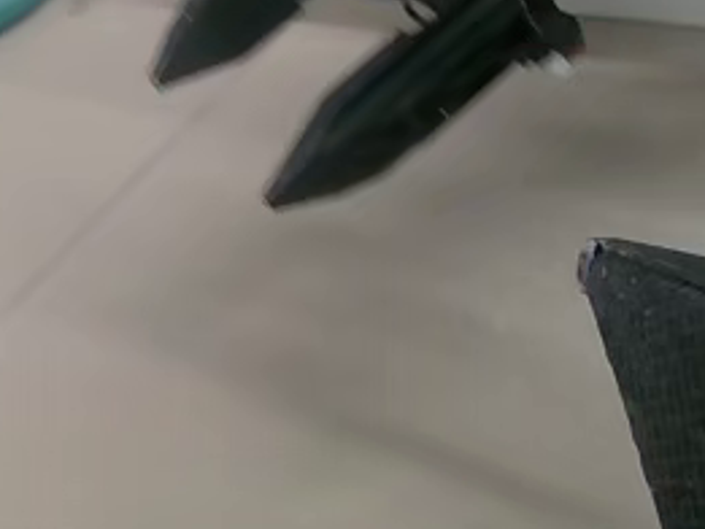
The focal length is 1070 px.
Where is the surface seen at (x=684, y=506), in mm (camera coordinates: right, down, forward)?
(27, 20, 93)

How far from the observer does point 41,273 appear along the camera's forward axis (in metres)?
0.39

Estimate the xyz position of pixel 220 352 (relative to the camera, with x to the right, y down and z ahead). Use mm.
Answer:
(-43, 28, 339)

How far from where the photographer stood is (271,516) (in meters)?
0.29

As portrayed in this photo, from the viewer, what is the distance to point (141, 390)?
335 millimetres

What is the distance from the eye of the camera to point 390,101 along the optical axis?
260mm

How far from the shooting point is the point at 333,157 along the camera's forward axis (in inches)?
10.29

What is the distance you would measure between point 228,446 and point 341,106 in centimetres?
10.9

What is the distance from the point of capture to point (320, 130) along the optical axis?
26.2 centimetres

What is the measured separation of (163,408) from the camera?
0.33m

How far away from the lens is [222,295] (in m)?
0.36

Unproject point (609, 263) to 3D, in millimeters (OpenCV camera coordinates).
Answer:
(24, 0, 105)

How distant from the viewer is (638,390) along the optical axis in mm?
100
